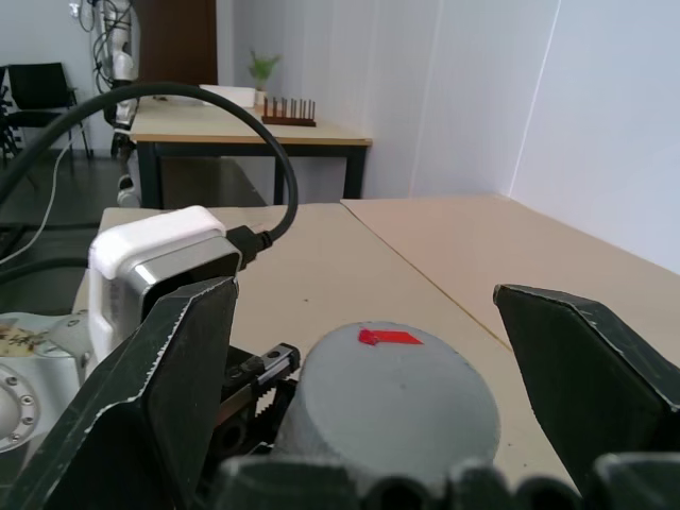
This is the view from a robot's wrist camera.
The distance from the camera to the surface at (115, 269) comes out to 12.6 cm.
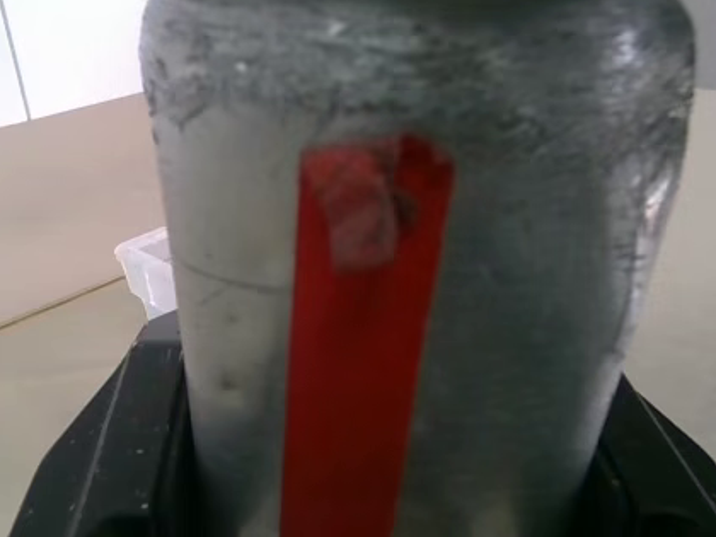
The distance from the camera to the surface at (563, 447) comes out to 6.2 cm.
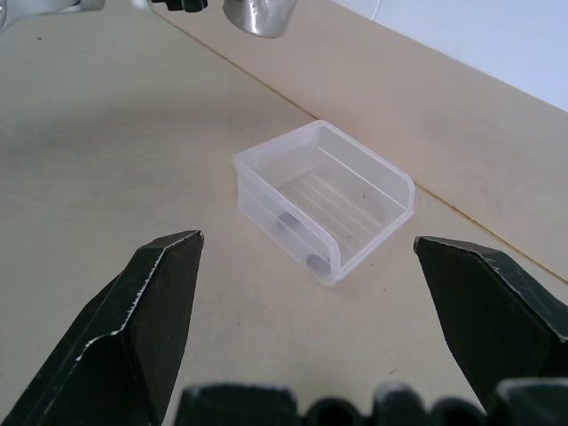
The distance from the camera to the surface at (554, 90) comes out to 58.3 cm.
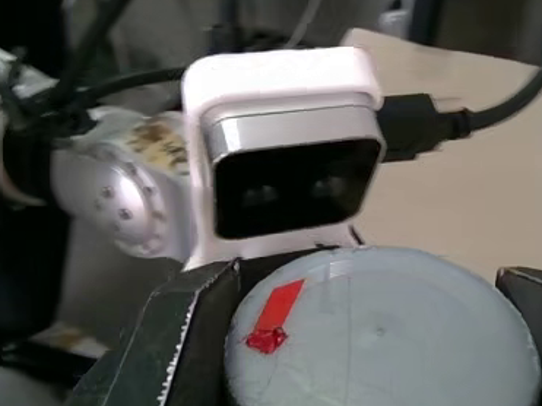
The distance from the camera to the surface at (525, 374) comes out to 7.5 cm.
